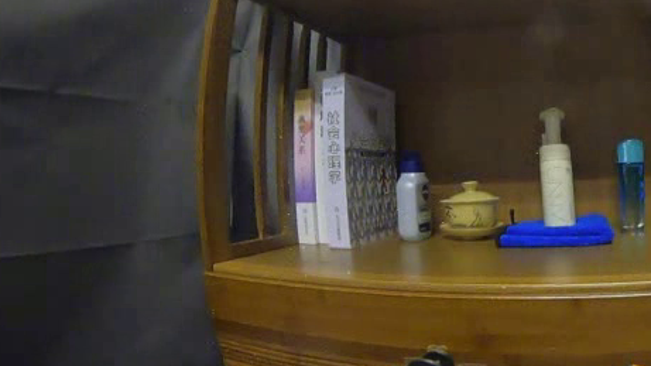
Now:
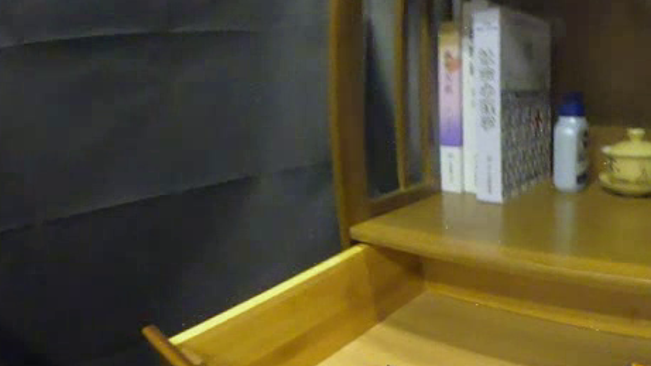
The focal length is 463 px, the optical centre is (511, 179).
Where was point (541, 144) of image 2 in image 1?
[388, 201]
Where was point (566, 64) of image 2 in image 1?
[408, 129]
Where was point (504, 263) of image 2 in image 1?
[349, 288]
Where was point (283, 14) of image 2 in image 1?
[158, 84]
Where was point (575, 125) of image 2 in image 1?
[415, 179]
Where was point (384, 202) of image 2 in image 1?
[246, 246]
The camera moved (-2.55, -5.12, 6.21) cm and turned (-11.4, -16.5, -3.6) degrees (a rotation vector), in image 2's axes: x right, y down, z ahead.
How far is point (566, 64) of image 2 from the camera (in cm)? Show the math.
Same point in image 1: (408, 129)
Lens distortion: too large to triangulate
Estimated depth ≈ 65.8 cm
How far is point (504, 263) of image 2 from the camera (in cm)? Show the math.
Same point in image 1: (349, 288)
Lens distortion: too large to triangulate
Estimated depth ≈ 35.8 cm
